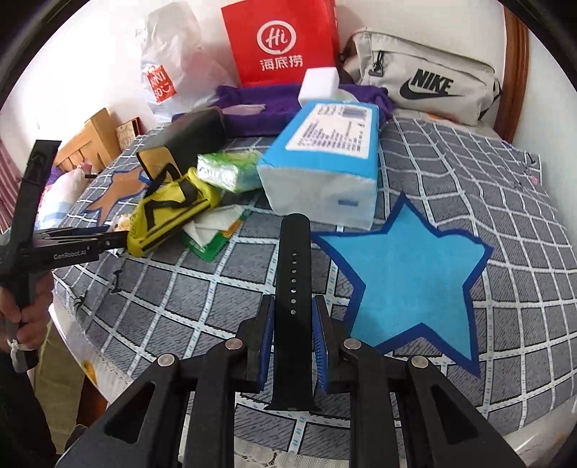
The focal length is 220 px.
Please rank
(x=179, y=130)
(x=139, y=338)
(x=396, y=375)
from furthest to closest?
(x=179, y=130)
(x=139, y=338)
(x=396, y=375)

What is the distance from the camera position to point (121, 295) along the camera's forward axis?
0.164m

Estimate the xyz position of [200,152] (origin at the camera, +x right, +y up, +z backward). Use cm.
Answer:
(-12.6, 12.6, -26.6)

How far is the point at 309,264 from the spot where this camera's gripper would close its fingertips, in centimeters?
2.6

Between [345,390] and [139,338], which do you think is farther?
[139,338]

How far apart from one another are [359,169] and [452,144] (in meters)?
0.268

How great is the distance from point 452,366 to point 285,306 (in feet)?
0.384

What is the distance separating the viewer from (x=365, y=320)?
0.130 meters

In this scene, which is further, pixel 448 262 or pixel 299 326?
pixel 448 262

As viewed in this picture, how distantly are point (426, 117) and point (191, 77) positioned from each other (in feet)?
1.657

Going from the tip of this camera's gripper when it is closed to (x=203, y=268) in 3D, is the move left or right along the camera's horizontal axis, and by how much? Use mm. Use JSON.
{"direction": "left", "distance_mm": 75}

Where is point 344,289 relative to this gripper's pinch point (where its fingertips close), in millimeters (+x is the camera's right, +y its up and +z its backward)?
(34, 6, -17)

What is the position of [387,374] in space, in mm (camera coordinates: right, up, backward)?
(33, -45, -62)

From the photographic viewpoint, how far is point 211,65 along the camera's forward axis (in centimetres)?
36.8

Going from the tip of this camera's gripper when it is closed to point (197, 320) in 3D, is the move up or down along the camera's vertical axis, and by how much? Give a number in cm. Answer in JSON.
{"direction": "down", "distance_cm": 1.9}

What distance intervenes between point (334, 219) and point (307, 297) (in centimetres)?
8.2

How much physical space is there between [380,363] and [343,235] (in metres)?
0.120

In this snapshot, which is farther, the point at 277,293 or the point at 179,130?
the point at 179,130

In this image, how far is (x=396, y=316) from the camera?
127 millimetres

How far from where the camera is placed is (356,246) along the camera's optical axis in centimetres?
16.5

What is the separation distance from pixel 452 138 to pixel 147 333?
48.0 centimetres

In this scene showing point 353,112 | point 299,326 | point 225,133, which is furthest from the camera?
point 225,133

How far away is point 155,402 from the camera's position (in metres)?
0.043

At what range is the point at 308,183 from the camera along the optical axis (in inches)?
6.17

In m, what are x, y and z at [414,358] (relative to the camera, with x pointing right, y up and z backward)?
(0.044, -0.041, -0.065)

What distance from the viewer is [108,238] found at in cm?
17.1

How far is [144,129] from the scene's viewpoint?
2.261 ft
